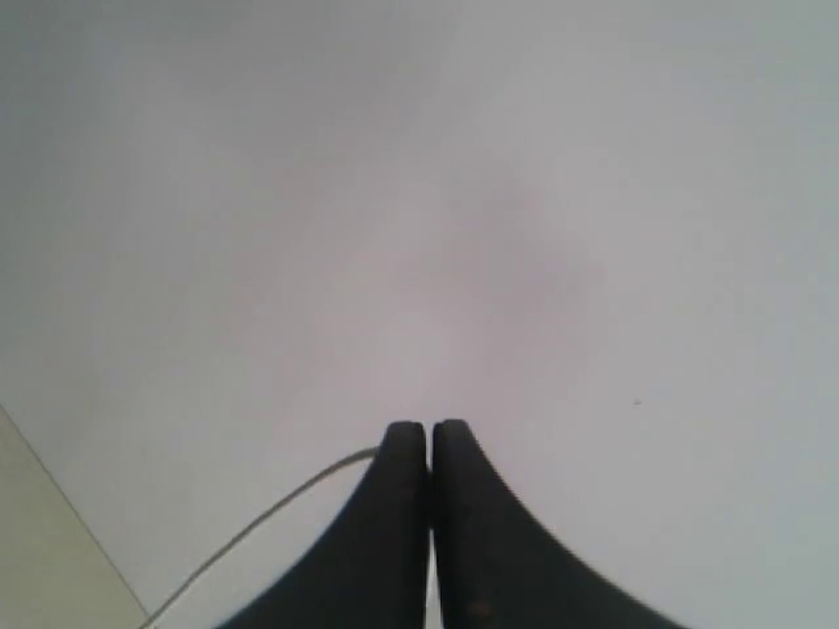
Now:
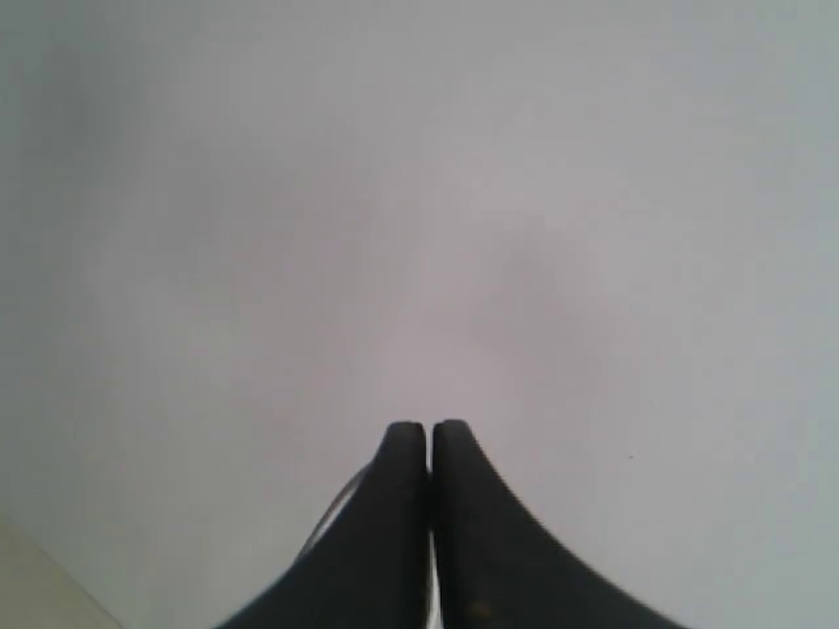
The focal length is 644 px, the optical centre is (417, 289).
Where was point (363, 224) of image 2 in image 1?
[422, 54]
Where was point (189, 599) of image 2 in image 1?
[100, 414]
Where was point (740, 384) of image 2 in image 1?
[800, 358]
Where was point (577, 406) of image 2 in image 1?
[605, 332]
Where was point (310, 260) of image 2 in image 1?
[344, 79]
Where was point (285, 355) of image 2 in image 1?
[282, 183]
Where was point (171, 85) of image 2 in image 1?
out of view
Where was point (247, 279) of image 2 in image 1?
[261, 81]
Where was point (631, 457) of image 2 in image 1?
[645, 402]
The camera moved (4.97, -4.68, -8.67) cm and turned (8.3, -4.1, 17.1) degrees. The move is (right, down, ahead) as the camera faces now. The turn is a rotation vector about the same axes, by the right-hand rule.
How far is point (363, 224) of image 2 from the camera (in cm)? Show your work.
Match in image 1: (422, 54)
Lens distortion: small
With the camera's turn undone = (422, 54) rotated by (-8.3, 4.1, -17.1) degrees = (413, 156)
Parallax in y = 156 - 224 = -68 px
Pixels from centre = 156 - 289 = -133 px
Depth = (focal length · move down - pixels from centre · move ahead) / parallax = (644 · (-4.68) - (-133) · (-8.67)) / (-68) = (-3013.92 - 1153.11) / (-68) = -4167.03 / (-68) = 61.3 cm
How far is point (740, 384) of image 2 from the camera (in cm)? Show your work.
Match in image 1: (800, 358)
Lens distortion: small
With the camera's turn undone = (800, 358) rotated by (-8.3, 4.1, -17.1) degrees = (888, 327)
Parallax in x = 888 - 740 = 148 px
Pixels from centre = 888 - 417 = 471 px
Depth = (focal length · move right - pixels from centre · move ahead) / parallax = (644 · 4.97 - 471 · (-8.67)) / 148 = (3200.68 - (-4083.57)) / 148 = 7284.25 / 148 = 49.2 cm
